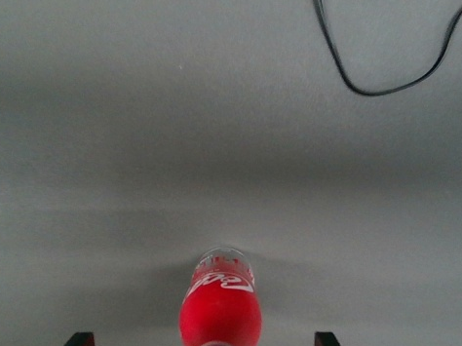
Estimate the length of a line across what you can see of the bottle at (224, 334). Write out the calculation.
Physical size ~ 4.2 cm
Endpoints: (180, 334), (259, 334)
Size in the image = 259 - 180 = 79 px
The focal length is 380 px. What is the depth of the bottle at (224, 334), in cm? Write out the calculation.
Distance = focal length * physical size / size in the image = 380 * 4.2 / 79 = 20.2 cm
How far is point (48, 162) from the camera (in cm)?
32.2
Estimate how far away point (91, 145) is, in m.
0.32
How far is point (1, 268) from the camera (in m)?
0.33
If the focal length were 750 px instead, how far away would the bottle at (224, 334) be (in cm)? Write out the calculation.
Distance = focal length * physical size / size in the image = 750 * 4.2 / 79 = 39.9 cm
